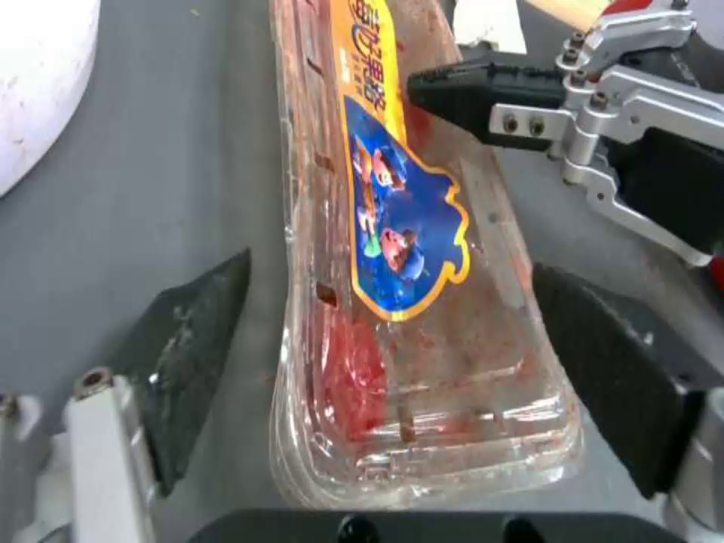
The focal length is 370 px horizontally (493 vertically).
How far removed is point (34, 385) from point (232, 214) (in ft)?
0.221

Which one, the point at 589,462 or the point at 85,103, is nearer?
the point at 85,103

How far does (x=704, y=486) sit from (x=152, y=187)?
15.7 centimetres

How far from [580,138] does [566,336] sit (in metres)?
0.063

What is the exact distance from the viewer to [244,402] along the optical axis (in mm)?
110

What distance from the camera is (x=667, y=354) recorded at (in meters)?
0.079

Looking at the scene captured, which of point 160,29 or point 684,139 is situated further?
point 160,29

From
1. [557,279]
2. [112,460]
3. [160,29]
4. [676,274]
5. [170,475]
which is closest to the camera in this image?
[112,460]

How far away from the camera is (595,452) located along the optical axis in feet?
0.542

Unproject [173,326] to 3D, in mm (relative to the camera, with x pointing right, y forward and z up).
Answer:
(-44, 85, -10)

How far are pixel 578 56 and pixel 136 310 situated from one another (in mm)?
180

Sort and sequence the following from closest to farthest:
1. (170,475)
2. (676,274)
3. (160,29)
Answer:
1. (170,475)
2. (160,29)
3. (676,274)

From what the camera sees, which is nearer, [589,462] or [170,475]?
[170,475]

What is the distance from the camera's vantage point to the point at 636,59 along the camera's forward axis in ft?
0.492

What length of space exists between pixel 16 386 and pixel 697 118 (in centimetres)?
19.8

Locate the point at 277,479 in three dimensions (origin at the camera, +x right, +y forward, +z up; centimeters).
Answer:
(-2.4, 10.4, -4.5)

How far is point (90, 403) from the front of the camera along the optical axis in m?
0.067

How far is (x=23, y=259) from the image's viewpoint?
10.0 cm

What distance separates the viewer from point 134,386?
0.072 meters

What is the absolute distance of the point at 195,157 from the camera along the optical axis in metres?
0.138

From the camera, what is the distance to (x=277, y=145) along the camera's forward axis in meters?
0.158

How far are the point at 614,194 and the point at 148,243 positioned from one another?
163 millimetres

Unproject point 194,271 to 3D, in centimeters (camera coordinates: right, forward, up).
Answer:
(-5.5, 12.0, 0.0)
